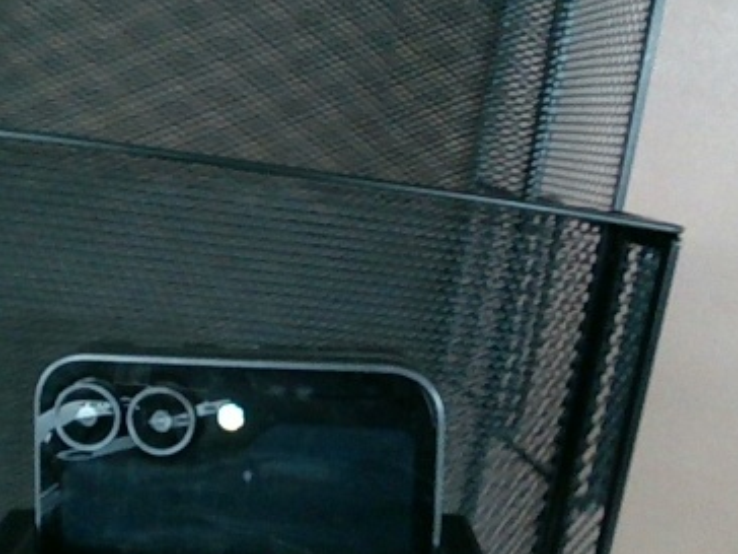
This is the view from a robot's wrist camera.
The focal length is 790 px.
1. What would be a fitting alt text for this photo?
A dark, glossy phone with two round camera lenses in front of black metal mesh.
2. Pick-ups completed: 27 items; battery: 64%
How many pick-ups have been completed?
27 items have been picked up.
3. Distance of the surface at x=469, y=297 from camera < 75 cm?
yes
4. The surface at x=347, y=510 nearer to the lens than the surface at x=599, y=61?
yes
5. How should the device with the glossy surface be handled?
Gently, by its edges, without dropping it.
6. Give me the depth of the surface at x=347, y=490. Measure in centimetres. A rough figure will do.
14
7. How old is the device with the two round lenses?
The photo can't show how old the device is.
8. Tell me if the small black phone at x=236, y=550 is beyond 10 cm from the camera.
yes
